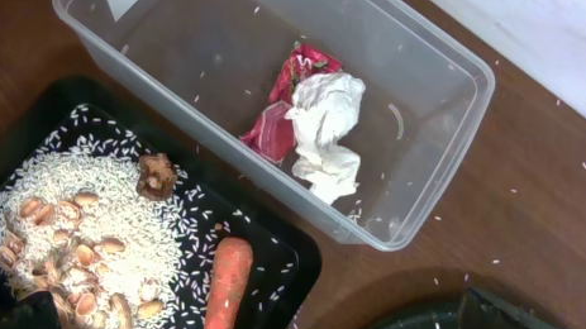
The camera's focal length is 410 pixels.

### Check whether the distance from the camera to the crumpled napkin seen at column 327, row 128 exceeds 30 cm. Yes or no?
yes

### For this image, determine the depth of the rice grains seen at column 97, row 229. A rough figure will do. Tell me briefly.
It's roughly 34 cm from the lens.

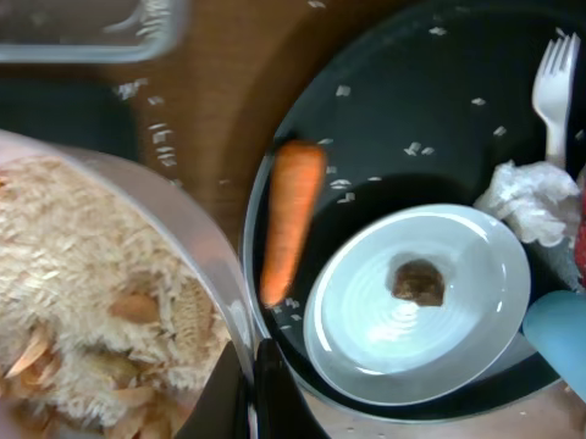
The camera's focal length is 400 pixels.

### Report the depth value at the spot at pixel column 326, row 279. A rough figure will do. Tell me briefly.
It's about 30 cm away.

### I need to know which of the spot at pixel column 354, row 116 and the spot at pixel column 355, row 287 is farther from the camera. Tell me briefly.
The spot at pixel column 355, row 287 sits farther back.

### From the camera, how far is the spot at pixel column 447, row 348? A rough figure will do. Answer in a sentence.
The spot at pixel column 447, row 348 sits about 36 cm away.

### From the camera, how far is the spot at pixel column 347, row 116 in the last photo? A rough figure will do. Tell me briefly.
I'd say 28 cm.

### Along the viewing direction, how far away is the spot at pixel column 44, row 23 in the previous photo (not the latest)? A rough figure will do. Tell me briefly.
Somewhere near 38 cm.

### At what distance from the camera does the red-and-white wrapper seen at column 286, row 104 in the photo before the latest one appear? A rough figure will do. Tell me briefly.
Roughly 39 cm from the viewpoint.

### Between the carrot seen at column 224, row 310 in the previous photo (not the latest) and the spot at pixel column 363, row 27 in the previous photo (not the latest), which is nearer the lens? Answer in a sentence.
The carrot seen at column 224, row 310 in the previous photo (not the latest) is closer to the camera.

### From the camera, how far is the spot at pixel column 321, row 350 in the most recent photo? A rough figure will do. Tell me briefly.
It's about 33 cm away.

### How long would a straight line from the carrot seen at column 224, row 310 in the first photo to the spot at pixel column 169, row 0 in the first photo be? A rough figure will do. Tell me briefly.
About 31 cm apart.

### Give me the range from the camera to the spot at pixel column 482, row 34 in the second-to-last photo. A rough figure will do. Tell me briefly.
That's 49 cm.

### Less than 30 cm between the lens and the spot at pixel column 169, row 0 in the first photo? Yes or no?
no

